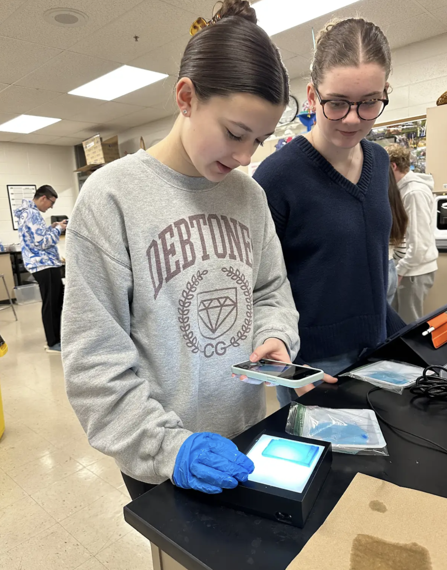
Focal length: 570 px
Operator: In terms of distance from the camera, does the plastic zip bag at (338, 428) exceed the eyeglasses at (346, 105)? True or false?
Robot: false
Operator: In terms of distance from the camera, does the smartphone at (278, 372) exceed the blue nitrile glove at (210, 464)? True or false?
Robot: true
Operator: In terms of distance from the camera, does the surface at (346, 213) exceed the blue gel fragment in bag at (291, 451)? True or false?
Robot: true
Operator: In terms of distance from the camera, does the surface at (395, 488) exceed the surface at (182, 273)? True or false?
Robot: false
Operator: What's the as-the-crow-flies distance from the blue nitrile glove at (210, 464) to the surface at (182, 273)?
Robot: 0.327 metres or so.
Operator: Where along the depth axis is the surface at (311, 226), counting from the camera?
Robot: The surface at (311, 226) sits about 1.239 metres away.
Operator: Find the real distance, not the image one, between the plastic zip bag at (338, 428) and the smartphone at (278, 372).
Robot: 0.141 metres
